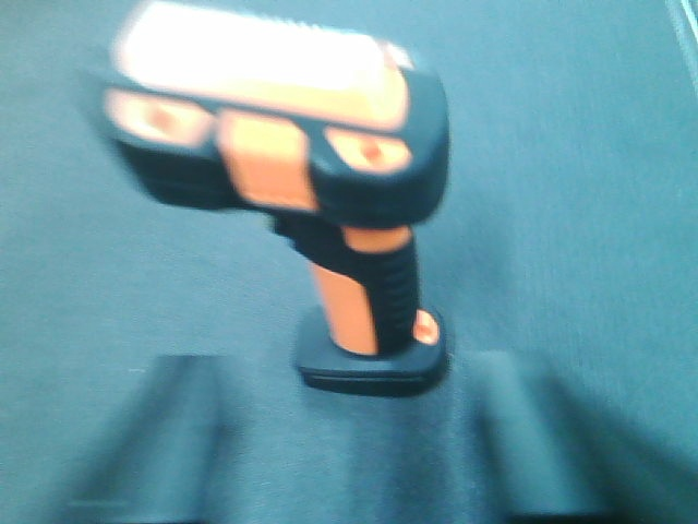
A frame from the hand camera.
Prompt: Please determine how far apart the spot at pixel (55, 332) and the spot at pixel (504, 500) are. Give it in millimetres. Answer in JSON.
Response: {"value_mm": 337}

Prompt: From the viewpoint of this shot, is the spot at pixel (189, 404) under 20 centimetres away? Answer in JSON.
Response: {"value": true}

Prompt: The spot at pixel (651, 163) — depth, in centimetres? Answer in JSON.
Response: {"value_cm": 35.5}

